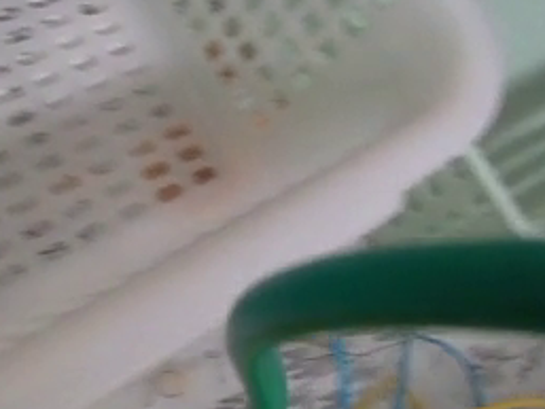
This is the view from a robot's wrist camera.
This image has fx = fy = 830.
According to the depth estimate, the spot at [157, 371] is 27 cm from the camera.
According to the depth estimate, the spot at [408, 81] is 24 cm from the camera.
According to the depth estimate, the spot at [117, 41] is 31 cm from the camera.
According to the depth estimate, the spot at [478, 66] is 23 cm from the camera.
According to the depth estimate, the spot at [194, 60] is 31 cm from the camera.
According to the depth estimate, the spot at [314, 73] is 28 cm from the camera.
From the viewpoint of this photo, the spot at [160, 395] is 27 cm away.
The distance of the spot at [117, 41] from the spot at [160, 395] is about 13 cm.
